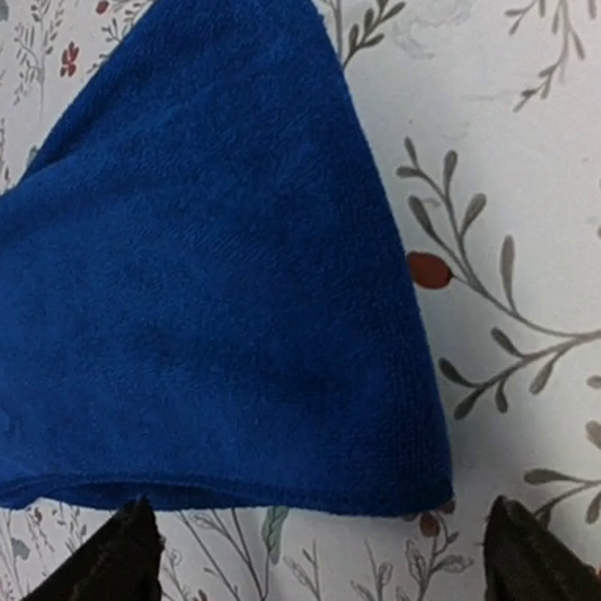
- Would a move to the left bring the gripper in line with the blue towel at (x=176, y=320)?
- Yes.
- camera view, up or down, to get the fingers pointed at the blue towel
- Up.
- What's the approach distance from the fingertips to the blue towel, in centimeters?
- About 5.8 cm.
